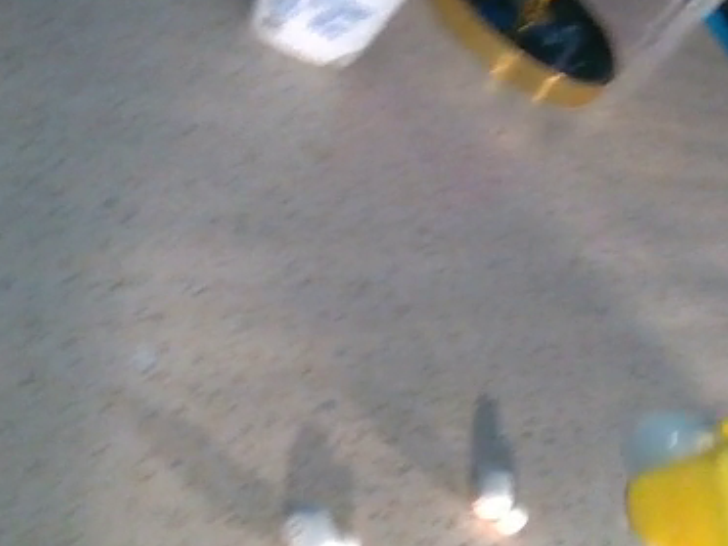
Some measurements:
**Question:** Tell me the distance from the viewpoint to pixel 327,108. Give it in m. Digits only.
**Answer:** 0.406

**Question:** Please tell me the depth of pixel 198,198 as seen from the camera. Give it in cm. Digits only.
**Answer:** 32.7

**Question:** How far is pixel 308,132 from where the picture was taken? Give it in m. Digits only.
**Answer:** 0.388

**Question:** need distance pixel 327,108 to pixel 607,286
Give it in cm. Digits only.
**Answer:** 18.4

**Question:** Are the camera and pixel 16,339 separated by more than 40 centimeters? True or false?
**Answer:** false

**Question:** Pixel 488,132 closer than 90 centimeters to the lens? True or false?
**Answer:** true

